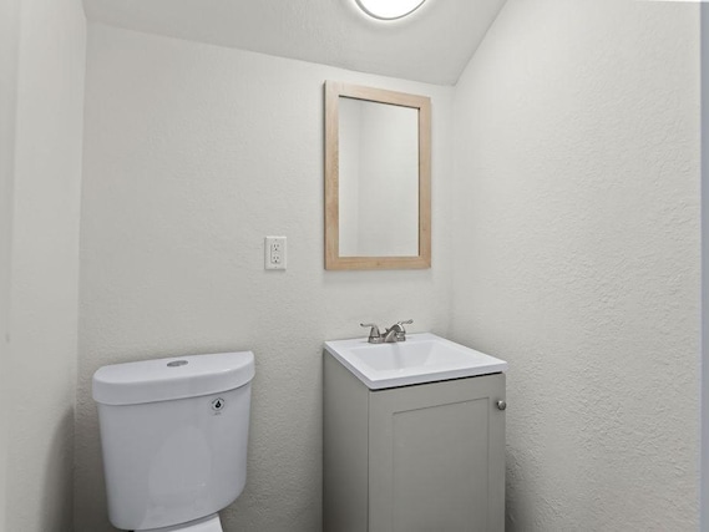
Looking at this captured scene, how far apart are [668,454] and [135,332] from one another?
4.69 ft

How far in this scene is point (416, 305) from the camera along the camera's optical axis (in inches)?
56.9

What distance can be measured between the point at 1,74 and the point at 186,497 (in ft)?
3.39

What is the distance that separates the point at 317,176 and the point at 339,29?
50cm

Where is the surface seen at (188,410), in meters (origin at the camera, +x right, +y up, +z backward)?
(-0.45, -0.39, -0.94)

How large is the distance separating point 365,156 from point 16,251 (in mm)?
1064

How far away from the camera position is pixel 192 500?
0.94 meters

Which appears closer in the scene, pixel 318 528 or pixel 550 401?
pixel 550 401

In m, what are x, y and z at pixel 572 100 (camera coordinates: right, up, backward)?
(0.60, 0.46, -0.98)

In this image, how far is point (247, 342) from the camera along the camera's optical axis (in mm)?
1216

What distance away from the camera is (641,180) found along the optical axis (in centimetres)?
82

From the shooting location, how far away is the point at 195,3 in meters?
1.07

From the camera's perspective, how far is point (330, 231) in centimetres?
129

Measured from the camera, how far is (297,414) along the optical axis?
1275mm

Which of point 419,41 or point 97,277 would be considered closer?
point 97,277

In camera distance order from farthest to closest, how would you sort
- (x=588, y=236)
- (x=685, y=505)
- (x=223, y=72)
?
1. (x=223, y=72)
2. (x=588, y=236)
3. (x=685, y=505)

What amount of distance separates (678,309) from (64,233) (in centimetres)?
148

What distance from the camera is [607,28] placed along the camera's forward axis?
0.89 m

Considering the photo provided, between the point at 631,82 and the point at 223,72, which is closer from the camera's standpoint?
the point at 631,82

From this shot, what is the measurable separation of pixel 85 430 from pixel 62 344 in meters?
0.32

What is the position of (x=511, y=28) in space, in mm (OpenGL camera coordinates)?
(524, 797, -1182)

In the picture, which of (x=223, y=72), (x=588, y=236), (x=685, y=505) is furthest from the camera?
(x=223, y=72)

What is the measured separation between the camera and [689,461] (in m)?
0.74
